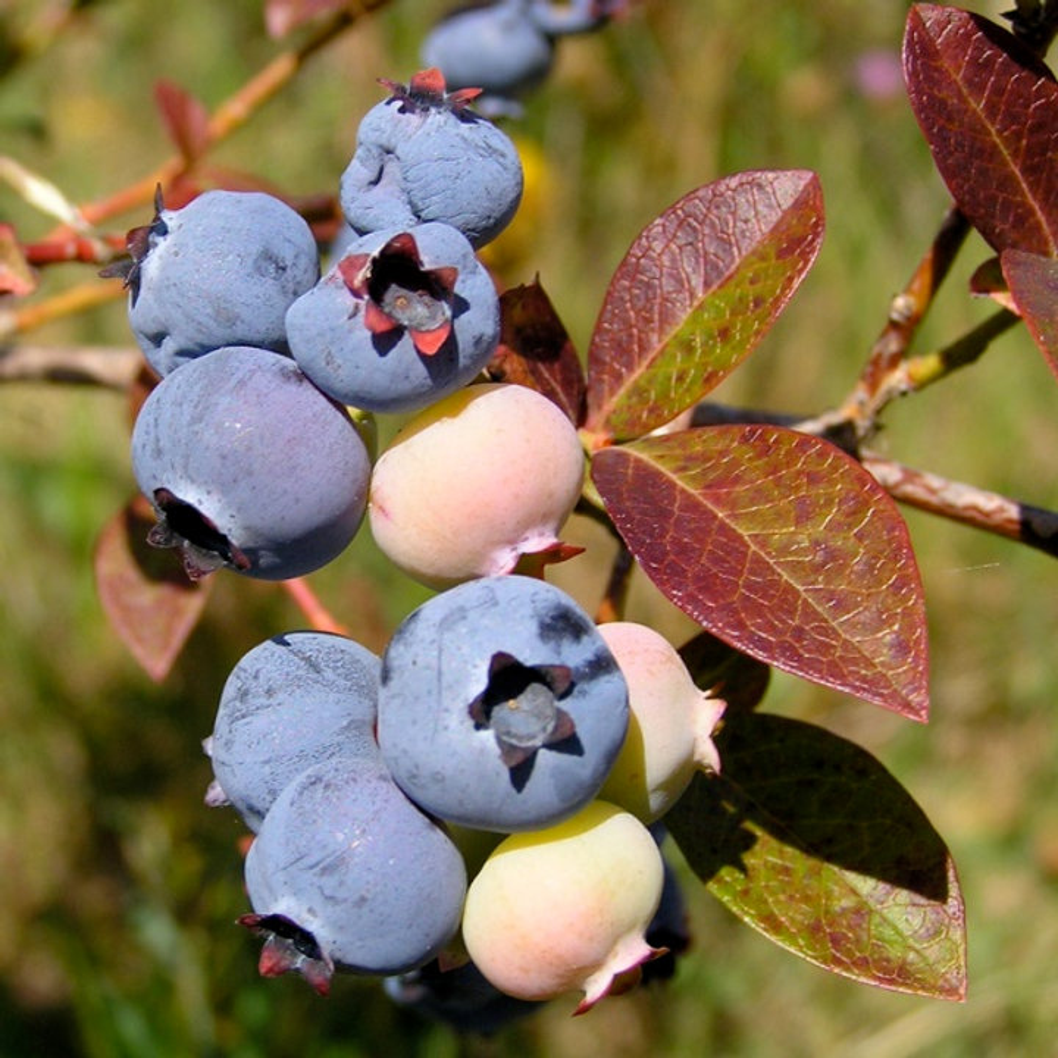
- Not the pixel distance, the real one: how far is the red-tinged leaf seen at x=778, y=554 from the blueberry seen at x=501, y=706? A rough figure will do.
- Roughly 21 mm.
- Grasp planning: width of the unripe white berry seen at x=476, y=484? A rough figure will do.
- Around 14 mm across.
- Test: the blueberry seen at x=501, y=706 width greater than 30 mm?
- No.
